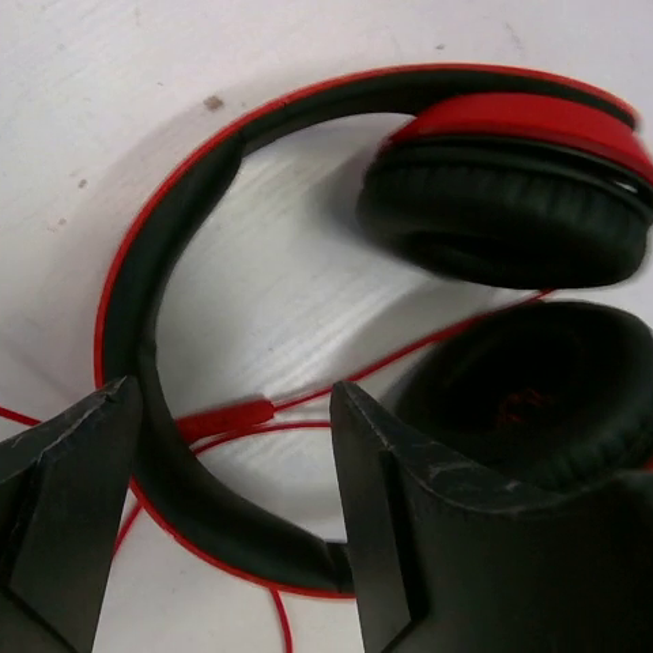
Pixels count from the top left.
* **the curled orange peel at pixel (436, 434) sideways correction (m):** curled orange peel not visible
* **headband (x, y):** (138, 276)
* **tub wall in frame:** nope
